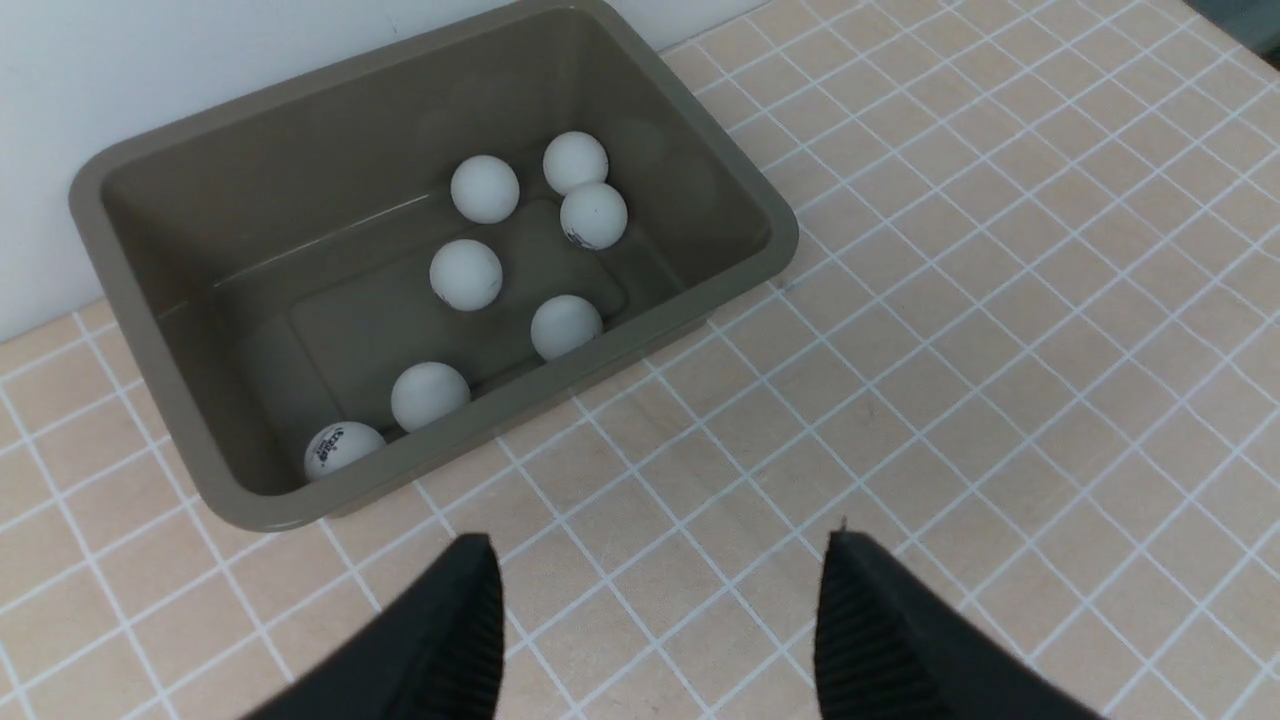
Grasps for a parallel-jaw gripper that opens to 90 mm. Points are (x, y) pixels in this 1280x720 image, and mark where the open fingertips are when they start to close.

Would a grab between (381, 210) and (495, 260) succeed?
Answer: No

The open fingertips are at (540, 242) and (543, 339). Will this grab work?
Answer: No

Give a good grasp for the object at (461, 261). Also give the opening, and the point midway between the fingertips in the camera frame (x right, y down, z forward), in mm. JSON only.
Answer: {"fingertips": [[405, 272], [524, 325]], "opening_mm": 77, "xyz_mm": [-102, -42, 515]}

